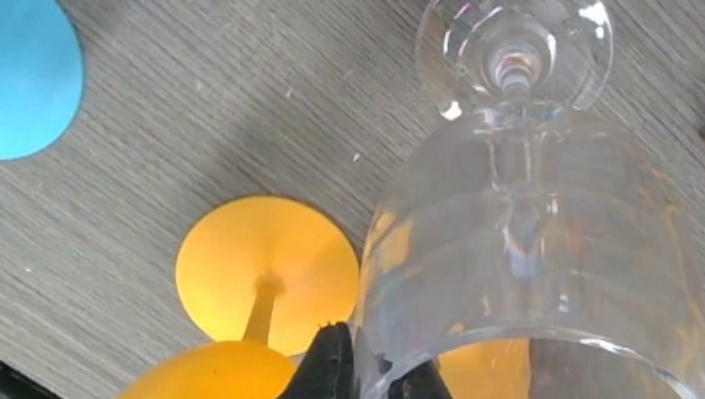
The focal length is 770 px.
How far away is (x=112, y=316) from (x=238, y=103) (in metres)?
0.11

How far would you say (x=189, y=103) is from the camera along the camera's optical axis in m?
0.29

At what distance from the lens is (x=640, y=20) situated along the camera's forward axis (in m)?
0.27

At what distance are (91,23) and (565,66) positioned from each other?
0.549 feet

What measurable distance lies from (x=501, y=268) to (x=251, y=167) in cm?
19.0

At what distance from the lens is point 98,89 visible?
0.933 ft

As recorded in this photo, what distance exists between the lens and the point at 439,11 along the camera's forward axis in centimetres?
27.2

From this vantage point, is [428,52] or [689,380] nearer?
[689,380]

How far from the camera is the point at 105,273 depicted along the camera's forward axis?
31.6 centimetres

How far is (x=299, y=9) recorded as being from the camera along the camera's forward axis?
27.2cm

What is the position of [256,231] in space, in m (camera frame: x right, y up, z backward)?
(-0.037, -0.013, -0.305)

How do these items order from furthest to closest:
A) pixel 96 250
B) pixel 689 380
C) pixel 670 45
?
pixel 96 250, pixel 670 45, pixel 689 380

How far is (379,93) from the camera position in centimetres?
28.4

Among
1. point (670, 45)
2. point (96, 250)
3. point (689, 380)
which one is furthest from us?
point (96, 250)

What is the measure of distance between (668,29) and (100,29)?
0.20 meters

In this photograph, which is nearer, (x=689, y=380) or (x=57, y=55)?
(x=689, y=380)

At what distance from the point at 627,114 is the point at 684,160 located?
0.103 feet

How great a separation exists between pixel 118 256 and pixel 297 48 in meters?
0.11

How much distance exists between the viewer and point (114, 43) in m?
0.28

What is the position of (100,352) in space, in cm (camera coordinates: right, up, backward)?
(-10.8, -6.6, -33.1)

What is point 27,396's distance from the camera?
34.3cm

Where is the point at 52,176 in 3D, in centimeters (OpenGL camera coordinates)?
(-11.4, 0.8, -29.8)

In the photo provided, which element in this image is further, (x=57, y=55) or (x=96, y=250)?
(x=96, y=250)
